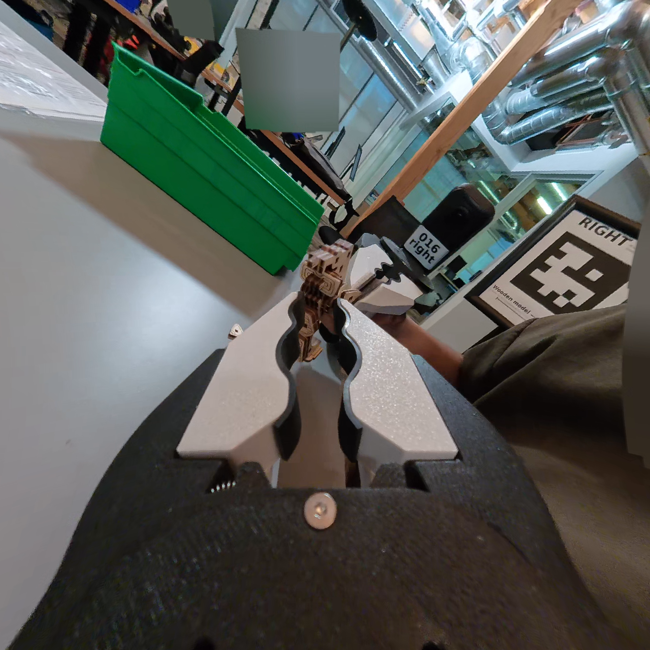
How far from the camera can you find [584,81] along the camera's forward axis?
6.428ft

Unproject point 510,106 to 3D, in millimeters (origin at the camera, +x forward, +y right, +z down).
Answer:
(3042, 2068, -2442)

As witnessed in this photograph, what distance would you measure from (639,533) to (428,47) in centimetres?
562.6

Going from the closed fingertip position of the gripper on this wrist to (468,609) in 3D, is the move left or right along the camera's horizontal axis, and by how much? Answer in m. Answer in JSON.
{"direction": "right", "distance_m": 0.021}

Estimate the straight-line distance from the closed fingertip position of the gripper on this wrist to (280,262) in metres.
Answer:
0.27

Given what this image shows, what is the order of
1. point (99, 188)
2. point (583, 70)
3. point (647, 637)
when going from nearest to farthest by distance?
point (647, 637), point (99, 188), point (583, 70)

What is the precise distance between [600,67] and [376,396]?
3.02 meters

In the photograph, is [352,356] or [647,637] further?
[647,637]

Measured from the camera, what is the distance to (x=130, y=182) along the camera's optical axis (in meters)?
0.32

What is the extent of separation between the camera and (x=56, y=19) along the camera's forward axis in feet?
8.58

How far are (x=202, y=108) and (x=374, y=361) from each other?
1.914ft

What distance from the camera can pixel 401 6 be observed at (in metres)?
3.64

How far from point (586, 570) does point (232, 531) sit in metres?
0.21

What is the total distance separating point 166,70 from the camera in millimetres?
2441

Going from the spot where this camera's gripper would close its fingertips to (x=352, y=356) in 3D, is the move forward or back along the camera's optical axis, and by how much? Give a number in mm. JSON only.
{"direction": "back", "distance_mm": 53}

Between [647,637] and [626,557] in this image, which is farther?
[626,557]

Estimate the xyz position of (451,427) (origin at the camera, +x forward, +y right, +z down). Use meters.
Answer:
(0.070, 0.032, 0.026)

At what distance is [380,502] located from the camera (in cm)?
5.2

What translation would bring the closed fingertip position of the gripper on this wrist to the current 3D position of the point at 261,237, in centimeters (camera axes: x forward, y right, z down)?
(22.7, -8.9, -10.8)

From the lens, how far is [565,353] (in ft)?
0.82

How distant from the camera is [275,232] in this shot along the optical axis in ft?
1.23

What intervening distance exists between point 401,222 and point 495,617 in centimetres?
250.6

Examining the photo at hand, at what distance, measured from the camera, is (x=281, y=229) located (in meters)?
0.37

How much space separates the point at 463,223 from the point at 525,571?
264mm

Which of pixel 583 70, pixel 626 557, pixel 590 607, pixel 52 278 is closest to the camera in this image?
pixel 590 607

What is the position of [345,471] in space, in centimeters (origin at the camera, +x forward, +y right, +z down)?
(23.5, 1.8, 12.6)
